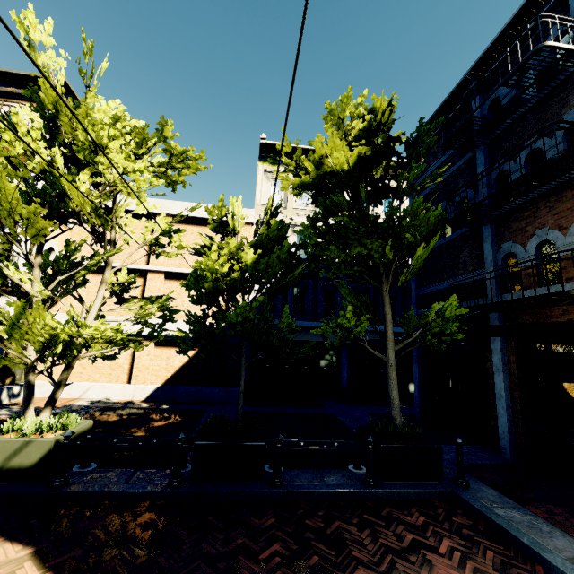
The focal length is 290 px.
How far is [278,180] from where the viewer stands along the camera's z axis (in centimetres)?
1616

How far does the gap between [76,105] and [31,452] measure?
6.59 meters

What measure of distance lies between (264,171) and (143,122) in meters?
10.4

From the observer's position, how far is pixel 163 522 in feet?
14.1

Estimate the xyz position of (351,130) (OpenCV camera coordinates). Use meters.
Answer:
(1.35, -3.29, 6.04)

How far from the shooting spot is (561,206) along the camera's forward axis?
21.9 feet

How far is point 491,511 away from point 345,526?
2542 millimetres

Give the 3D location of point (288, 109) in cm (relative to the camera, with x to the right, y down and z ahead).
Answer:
(1, -183, 297)

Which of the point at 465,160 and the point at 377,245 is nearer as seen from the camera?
the point at 377,245

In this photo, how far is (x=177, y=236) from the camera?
7477mm

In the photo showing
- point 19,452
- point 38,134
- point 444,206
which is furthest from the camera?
point 444,206

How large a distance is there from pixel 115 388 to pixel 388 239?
12.0 meters

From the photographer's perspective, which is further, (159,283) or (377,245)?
(159,283)

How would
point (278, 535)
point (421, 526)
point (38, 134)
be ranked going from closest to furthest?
point (278, 535) → point (421, 526) → point (38, 134)

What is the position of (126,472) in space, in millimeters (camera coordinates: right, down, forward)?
(-3074, 3537, 5480)

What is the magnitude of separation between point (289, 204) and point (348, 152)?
10.5 m

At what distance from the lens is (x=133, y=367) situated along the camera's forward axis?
1247 centimetres

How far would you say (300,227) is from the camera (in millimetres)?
15836

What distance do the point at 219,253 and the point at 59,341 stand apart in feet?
12.3

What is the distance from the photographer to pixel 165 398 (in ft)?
39.1

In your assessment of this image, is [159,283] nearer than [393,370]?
No

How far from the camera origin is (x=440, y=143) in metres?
11.5

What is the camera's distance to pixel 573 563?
12.1 feet
